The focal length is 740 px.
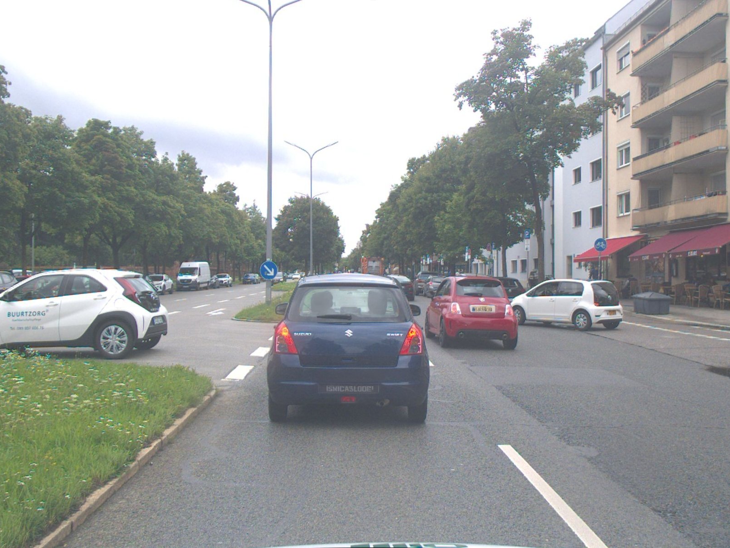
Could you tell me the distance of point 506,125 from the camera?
106 ft

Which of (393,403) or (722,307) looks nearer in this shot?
(393,403)

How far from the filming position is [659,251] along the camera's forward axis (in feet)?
109

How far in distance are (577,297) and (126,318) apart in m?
13.8

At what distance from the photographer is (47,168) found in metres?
37.2

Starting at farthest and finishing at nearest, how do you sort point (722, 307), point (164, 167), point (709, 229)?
1. point (164, 167)
2. point (709, 229)
3. point (722, 307)

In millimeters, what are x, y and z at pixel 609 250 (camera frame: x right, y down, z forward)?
(13672, -1280, 41149)

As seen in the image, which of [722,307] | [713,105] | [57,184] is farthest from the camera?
[57,184]

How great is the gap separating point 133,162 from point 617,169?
3108cm

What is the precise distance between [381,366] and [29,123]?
30.1m

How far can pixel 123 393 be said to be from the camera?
22.2 ft

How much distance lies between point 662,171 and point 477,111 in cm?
1153

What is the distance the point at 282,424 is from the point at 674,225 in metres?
34.0

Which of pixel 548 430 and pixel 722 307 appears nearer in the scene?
pixel 548 430

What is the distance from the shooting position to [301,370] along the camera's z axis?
712 centimetres

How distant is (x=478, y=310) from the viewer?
14695mm

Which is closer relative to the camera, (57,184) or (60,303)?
(60,303)

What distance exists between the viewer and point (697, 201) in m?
33.4

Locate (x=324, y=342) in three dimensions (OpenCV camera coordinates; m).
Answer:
(-0.39, 0.63, 7.14)

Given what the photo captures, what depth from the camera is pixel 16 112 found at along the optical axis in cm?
3037

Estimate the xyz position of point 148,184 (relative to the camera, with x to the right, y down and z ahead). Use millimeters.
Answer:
(-17071, -6722, 58297)

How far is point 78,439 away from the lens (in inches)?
209

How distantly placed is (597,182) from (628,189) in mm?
5165
